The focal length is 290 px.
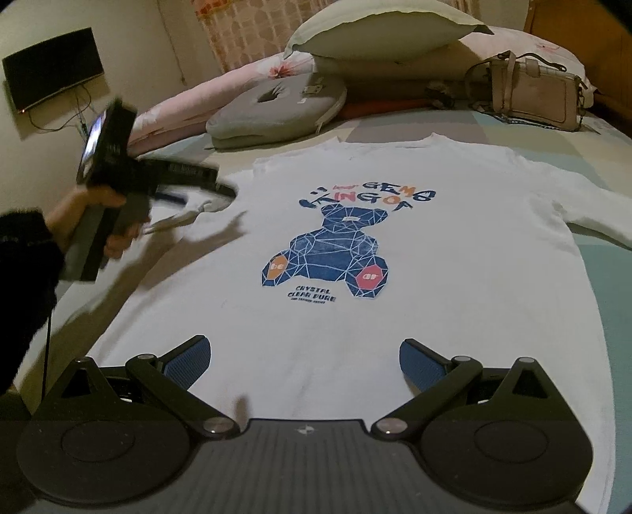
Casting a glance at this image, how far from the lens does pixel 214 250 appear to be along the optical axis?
0.298 m

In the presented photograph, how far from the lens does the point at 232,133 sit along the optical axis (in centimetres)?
57.5

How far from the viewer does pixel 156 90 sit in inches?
74.03

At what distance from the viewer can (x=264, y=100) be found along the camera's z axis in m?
0.628

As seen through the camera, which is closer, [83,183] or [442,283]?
[442,283]

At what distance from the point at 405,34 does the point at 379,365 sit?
2.084 feet

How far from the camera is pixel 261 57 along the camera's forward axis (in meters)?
2.023

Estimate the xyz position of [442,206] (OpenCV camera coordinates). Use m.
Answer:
(0.130, -0.062, 0.255)

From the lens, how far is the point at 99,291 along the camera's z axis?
317 mm

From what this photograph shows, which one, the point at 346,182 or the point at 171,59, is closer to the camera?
the point at 346,182

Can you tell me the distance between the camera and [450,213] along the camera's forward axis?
244 millimetres

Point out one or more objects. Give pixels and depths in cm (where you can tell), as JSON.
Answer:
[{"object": "white shirt", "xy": [395, 276], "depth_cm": 20.7}, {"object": "bed", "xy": [593, 131]}]

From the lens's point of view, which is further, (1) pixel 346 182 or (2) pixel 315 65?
(2) pixel 315 65

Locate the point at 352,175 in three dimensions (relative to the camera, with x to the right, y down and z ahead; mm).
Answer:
(58, -120, 350)

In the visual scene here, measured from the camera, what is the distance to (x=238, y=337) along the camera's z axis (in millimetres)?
201

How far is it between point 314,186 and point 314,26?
409 mm

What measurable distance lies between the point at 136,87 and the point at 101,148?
2.285m

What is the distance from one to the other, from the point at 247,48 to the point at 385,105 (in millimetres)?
2201
